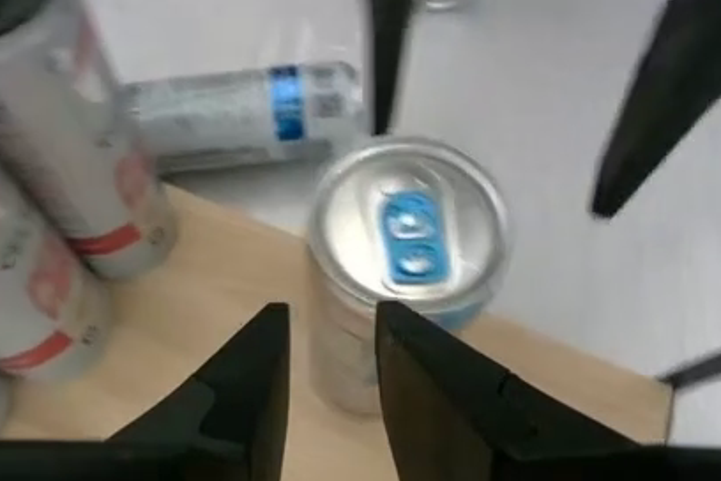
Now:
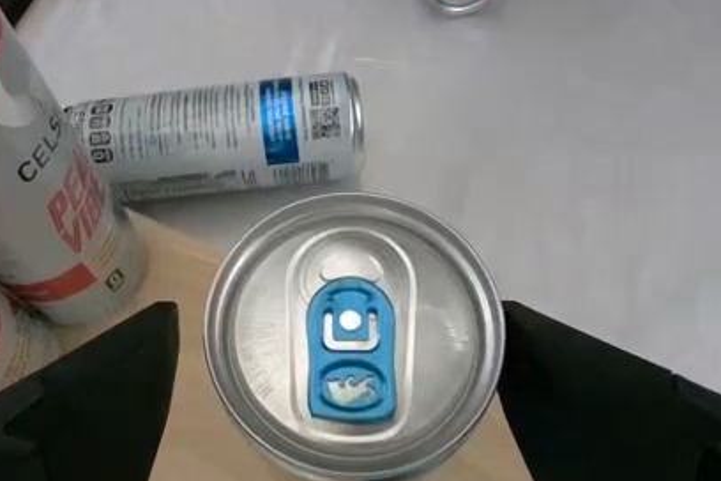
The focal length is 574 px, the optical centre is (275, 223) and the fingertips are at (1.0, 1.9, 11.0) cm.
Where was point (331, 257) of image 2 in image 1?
[386, 180]
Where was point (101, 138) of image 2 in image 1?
[129, 118]
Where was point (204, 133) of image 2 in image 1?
[222, 113]
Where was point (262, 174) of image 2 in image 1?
[273, 149]
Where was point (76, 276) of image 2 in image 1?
[125, 233]
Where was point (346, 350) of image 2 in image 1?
[409, 238]
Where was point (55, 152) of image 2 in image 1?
[121, 125]
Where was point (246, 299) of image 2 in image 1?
[333, 212]
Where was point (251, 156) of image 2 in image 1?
[264, 133]
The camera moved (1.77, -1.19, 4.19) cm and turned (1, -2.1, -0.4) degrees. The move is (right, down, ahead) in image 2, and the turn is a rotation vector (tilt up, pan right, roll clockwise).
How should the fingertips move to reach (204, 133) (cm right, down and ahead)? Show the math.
Match in image 1: (222, 113)
Lens distortion: small
Without the rotation = (222, 113) rotated by (-1, 2.1, 0.4) degrees = (244, 123)
Parallax in x = 244 - 204 = 40 px
Pixels from centre = 244 - 275 = -31 px
Depth = (focal length * move right - pixels from centre * move ahead) / parallax = (574 * 1.77 - (-31) * 4.19) / 40 = (1015.98 - (-129.89)) / 40 = 1145.87 / 40 = 28.6 cm
Right of the camera = (x - centre x) * depth / focal length = (204 - 275) * 28.6 / 574 = -3.5 cm
Down from the camera = (y - centre y) * depth / focal length = (133 - 223) * 28.6 / 574 = -4.5 cm
Offset = (right, down, depth) - fingertips = (-3.5, -4.5, 28.6) - (1.0, 1.9, 11.0) = (-4.5, -6.4, 17.6) cm
Between the fingers? no
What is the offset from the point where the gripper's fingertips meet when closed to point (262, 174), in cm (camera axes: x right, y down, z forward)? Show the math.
Match in image 1: (273, 149)
Lens distortion: small
Without the rotation = (273, 149) rotated by (-1, 2.1, 0.4) degrees = (295, 159)
Parallax in x = 295 - 262 = 33 px
Pixels from centre = 295 - 275 = 20 px
Depth = (focal length * move right - pixels from centre * move ahead) / parallax = (574 * 1.77 - 20 * 4.19) / 33 = (1015.98 - 83.8) / 33 = 932.18 / 33 = 28.2 cm
Right of the camera = (x - centre x) * depth / focal length = (262 - 275) * 28.2 / 574 = -0.6 cm
Down from the camera = (y - centre y) * depth / focal length = (174 - 223) * 28.2 / 574 = -2.4 cm
Offset = (right, down, depth) - fingertips = (-0.6, -2.4, 28.2) - (1.0, 1.9, 11.0) = (-1.6, -4.3, 17.2) cm
Between the fingers? no
